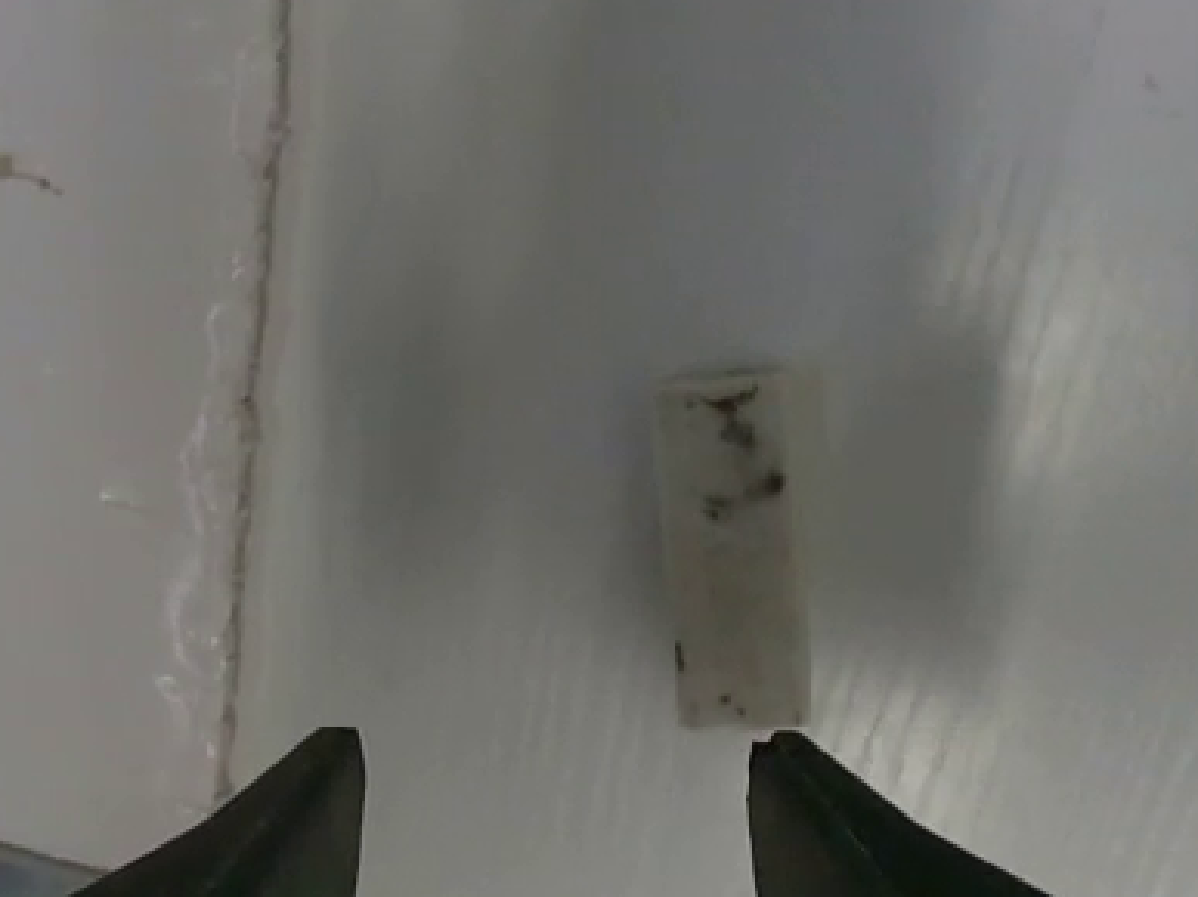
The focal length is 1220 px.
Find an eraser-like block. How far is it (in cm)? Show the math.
Position in the image: (725, 431)
Edge pixels: (731, 376), (735, 725)
Size in pixels = sqrt((735 - 731)^2 + (725 - 376)^2) = 349 px
True size ≈ 5.5 cm
Distance from the camera = focal length * true size / size in pixels = 1220 * 5.5 / 349 = 19.2 cm
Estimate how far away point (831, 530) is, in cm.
18.5
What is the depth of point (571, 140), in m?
0.18
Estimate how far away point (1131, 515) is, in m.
0.17
